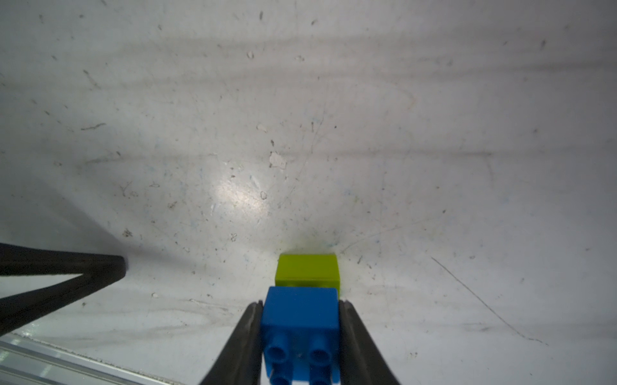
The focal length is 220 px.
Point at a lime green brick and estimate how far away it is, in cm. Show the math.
Pixel: (308, 269)
Edges: (277, 265), (339, 275)
Size in the image = √((339 − 277)² + (275 − 265)²) = 63 px
True size ≈ 3.1 cm
Depth = focal length × true size ÷ size in the image = 220 × 3.1 ÷ 63 = 10.8 cm
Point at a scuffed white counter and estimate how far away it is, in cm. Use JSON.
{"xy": [234, 117], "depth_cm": 9.9}
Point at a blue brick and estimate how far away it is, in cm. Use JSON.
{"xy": [299, 316], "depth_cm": 8.5}
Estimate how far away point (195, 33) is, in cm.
9.0
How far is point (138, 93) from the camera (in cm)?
9.8
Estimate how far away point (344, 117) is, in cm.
9.7
